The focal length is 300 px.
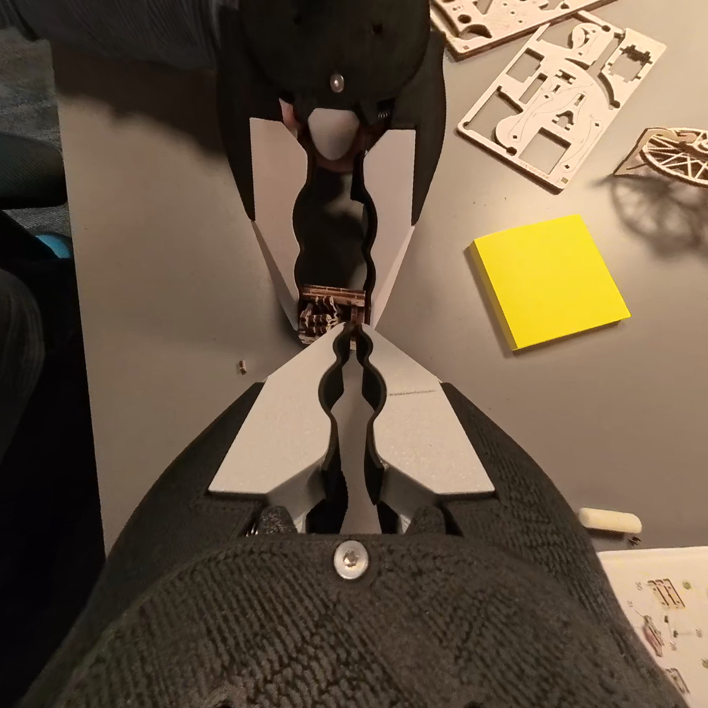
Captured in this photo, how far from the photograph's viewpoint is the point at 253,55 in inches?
4.63

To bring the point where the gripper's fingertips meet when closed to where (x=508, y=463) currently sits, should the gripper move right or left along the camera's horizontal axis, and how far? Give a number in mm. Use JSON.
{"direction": "right", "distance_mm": 37}

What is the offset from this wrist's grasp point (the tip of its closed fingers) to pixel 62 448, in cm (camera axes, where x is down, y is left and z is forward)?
(9.1, 23.9, 9.1)

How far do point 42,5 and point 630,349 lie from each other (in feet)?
1.469

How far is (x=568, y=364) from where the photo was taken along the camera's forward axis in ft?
0.612

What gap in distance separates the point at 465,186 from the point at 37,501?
404 millimetres

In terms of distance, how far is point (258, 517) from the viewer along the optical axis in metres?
0.061

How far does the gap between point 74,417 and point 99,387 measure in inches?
4.54

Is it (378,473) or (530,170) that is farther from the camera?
(530,170)

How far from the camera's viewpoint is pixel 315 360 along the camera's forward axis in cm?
10.8

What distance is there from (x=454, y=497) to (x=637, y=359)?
202 millimetres

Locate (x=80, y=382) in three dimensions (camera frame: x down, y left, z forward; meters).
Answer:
(0.025, 0.239, 0.259)

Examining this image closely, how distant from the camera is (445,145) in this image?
0.724 feet

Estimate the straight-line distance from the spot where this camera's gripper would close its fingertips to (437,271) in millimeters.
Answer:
84

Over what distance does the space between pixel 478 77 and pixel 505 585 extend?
0.325 meters

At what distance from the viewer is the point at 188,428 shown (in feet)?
0.578

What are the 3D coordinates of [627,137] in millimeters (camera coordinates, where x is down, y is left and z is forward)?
(-163, -206, 224)

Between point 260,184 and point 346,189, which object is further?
point 346,189

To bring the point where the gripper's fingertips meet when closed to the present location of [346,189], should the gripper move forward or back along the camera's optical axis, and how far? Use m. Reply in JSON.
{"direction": "forward", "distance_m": 0.059}

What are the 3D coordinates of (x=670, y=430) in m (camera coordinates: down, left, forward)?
(0.046, -0.190, 0.178)

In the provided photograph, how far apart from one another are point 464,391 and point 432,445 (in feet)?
0.386

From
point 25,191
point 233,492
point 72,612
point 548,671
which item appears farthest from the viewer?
point 25,191

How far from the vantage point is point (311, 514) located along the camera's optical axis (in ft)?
0.547

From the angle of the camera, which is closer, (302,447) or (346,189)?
(302,447)

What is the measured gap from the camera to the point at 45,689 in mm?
41

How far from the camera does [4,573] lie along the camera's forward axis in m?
0.221

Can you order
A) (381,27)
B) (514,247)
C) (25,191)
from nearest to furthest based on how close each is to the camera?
(381,27) < (514,247) < (25,191)
